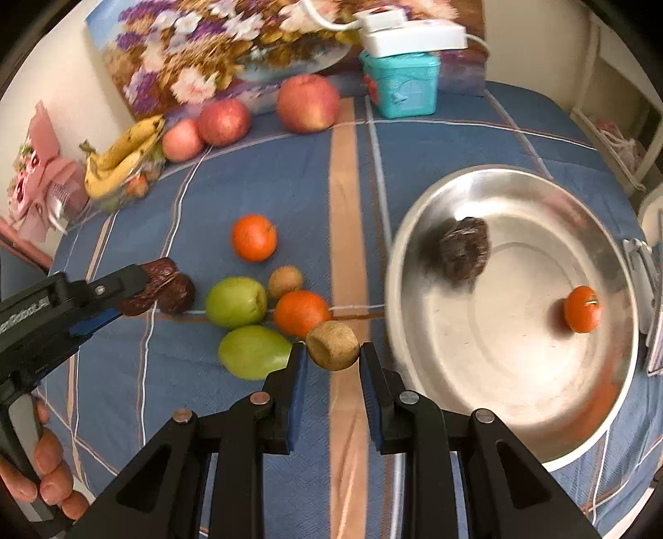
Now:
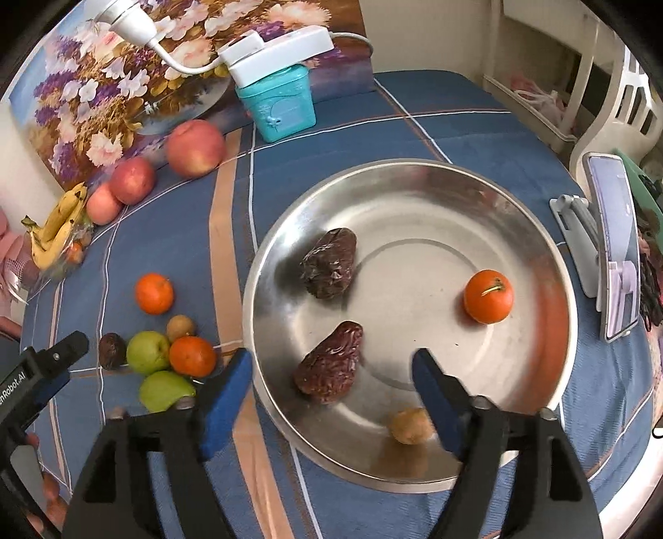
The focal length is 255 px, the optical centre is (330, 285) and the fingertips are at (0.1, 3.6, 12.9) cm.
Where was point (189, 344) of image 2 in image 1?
[306, 299]
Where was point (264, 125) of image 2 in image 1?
[388, 100]
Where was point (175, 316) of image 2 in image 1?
[285, 266]
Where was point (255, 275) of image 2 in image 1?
[402, 240]
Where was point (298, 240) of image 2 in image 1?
[438, 218]
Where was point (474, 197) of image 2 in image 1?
[579, 222]
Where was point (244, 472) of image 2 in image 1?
[332, 451]
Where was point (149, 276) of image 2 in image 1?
[253, 218]
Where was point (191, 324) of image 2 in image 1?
[302, 279]
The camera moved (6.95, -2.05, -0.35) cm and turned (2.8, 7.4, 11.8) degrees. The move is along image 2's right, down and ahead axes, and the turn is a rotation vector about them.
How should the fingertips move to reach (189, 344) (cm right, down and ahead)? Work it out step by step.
In image 1: (306, 299)
Lens distortion: too large to triangulate
Depth ≈ 15.8 cm
Right of the camera ≈ -10.0 cm
Down from the camera ≈ 4.2 cm
From the fingertips = (right, down, depth) - fingertips = (-10.0, 4.2, 15.8) - (0.1, 3.6, 12.9) = (-10.1, 0.6, 2.9) cm
Between the fingers? no
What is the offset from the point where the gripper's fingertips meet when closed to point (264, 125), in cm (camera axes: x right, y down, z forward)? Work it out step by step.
In image 1: (388, 100)
Lens distortion: too large to triangulate
Depth ≈ 24.5 cm
Right of the camera ≈ -7.5 cm
Down from the camera ≈ -18.5 cm
From the fingertips = (right, down, depth) - fingertips = (-7.5, -18.5, 24.5) - (0.1, 3.6, 12.9) = (-7.6, -22.1, 11.6) cm
Between the fingers? no
